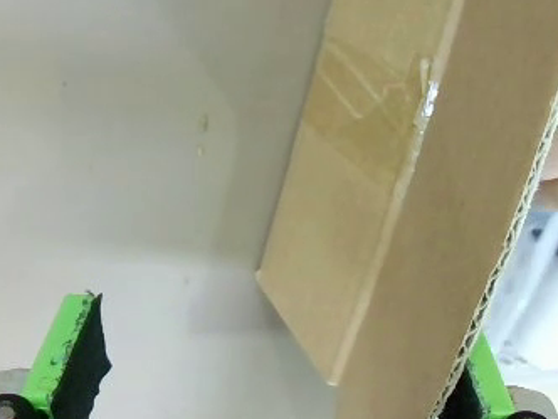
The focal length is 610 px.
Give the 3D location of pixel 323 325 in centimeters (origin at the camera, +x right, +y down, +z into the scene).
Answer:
(2.1, 5.4, 28.0)

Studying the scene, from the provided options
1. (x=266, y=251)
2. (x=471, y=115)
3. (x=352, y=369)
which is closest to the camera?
(x=471, y=115)

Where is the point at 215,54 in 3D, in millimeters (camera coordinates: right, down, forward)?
(-31, -76, 293)

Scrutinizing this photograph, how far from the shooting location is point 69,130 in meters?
0.28

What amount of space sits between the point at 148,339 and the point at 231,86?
0.502ft

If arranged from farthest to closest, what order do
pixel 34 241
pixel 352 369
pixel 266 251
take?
pixel 266 251, pixel 34 241, pixel 352 369

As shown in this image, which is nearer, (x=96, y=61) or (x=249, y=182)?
(x=96, y=61)

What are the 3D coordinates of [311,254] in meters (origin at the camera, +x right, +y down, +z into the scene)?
(0.016, 0.022, 0.298)

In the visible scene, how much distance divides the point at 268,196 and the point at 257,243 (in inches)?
1.13

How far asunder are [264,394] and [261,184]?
0.15 metres

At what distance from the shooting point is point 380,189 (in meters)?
0.25

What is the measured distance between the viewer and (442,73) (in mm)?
217

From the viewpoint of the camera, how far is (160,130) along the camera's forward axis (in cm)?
29.7

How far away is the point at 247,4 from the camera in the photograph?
0.29m

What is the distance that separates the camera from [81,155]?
0.943 feet

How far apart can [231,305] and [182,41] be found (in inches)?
6.18

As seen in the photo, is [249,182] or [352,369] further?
[249,182]

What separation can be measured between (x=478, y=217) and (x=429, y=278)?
0.03 m

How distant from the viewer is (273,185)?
33.5 cm

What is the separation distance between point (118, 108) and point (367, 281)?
0.14 meters

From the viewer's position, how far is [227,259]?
0.34m

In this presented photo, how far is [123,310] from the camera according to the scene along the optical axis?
331mm
